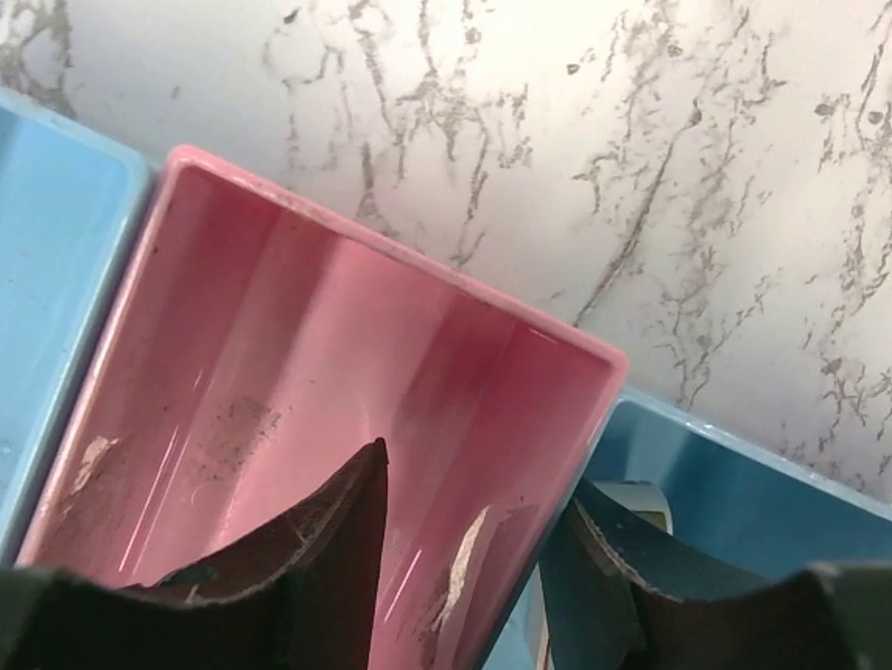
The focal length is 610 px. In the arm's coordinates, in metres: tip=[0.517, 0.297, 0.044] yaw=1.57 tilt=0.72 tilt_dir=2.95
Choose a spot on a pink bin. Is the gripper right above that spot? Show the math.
Pink bin: pixel (276, 338)
Spot straight below the gripper: (448, 438)
Offset right in the image ≈ -0.044 m
Offset up in the image ≈ 0.029 m
Image right, in the arm's axes = (cos(yaw), sin(yaw)) = (cos(1.57), sin(1.57)) = (0.001, 1.000)
Image up, in the arm's axes = (-sin(yaw), cos(yaw)) = (-1.000, 0.001)
Move = offset right × image right + offset up × image up = -0.044 × (0.001, 1.000) + 0.029 × (-1.000, 0.001) = (-0.029, -0.044) m
New position = tip + move = (0.517, 0.297) + (-0.029, -0.044) = (0.488, 0.253) m
Length of the move = √((-0.029)² + (-0.044)²) = 0.053 m
Lined up (within 0.02 m)? 0.053 ≥ 0.02, so no
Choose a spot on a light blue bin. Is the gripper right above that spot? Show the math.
Light blue bin: pixel (58, 192)
Spot straight below the gripper: (448, 438)
Offset right in the image ≈ -0.092 m
Offset up in the image ≈ 0.065 m
Image right, in the arm's axes = (cos(yaw), sin(yaw)) = (cos(1.57), sin(1.57)) = (0.001, 1.000)
Image up, in the arm's axes = (-sin(yaw), cos(yaw)) = (-1.000, 0.001)
Move = offset right × image right + offset up × image up = -0.092 × (0.001, 1.000) + 0.065 × (-1.000, 0.001) = (-0.065, -0.092) m
New position = tip + move = (0.517, 0.297) + (-0.065, -0.092) = (0.452, 0.205) m
Length of the move = √((-0.065)² + (-0.092)²) = 0.113 m
Lined up (within 0.02 m)? 0.113 ≥ 0.02, so no
